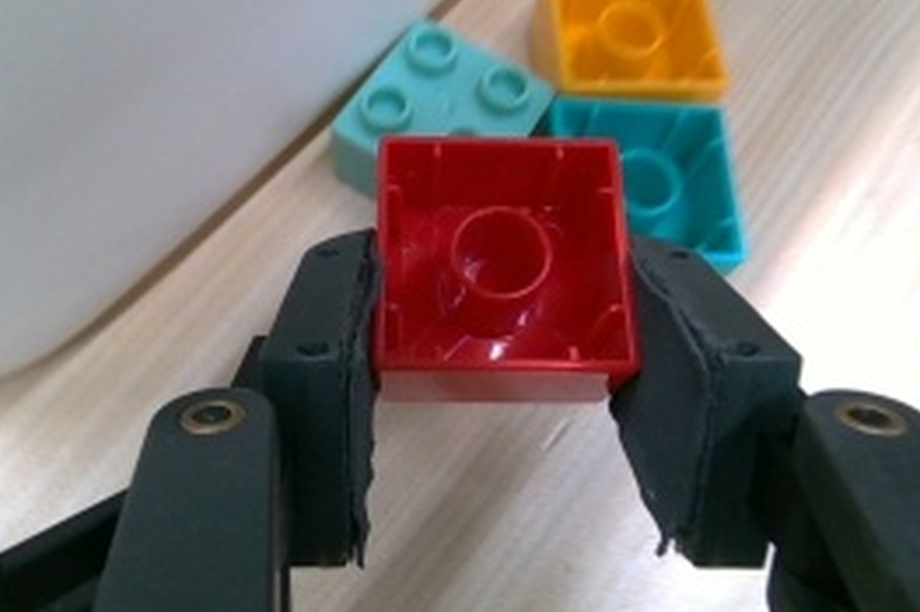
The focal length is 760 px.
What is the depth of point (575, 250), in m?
0.096
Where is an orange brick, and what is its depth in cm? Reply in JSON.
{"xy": [631, 26], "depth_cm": 15.1}
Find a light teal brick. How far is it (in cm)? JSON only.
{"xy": [435, 103], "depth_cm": 14.1}
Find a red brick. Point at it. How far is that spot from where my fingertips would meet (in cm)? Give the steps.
Where the fingertips would meet: pixel (498, 309), depth ~ 11.4 cm
Red brick: pixel (498, 267), depth ~ 9.7 cm
Ahead = object depth - fingertip depth = 9.7 - 11.4 = -1.7 cm
Right of the fingertips ~ -0.1 cm
Down from the fingertips ~ -0.6 cm
Total distance = sqrt(ahead**2 + right**2 + down**2) = sqrt((-1.7)**2 + (-0.1)**2 + (-0.6)**2) = 1.8 cm
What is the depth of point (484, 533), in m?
0.129
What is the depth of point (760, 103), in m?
0.169
